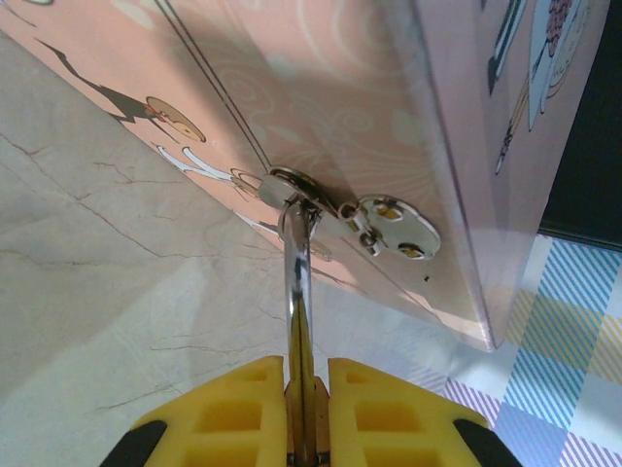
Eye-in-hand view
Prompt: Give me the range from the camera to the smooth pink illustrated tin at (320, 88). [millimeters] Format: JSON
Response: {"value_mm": 49}

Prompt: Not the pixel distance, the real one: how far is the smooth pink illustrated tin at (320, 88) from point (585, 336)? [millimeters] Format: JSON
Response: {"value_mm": 664}

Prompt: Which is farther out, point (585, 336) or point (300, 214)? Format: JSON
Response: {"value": "point (585, 336)"}

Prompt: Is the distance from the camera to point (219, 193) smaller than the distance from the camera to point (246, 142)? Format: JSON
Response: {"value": false}

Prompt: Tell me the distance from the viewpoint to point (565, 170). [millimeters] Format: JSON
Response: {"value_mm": 424}

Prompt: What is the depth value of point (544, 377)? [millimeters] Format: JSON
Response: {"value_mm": 564}

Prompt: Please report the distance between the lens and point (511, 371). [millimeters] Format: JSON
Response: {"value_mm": 587}

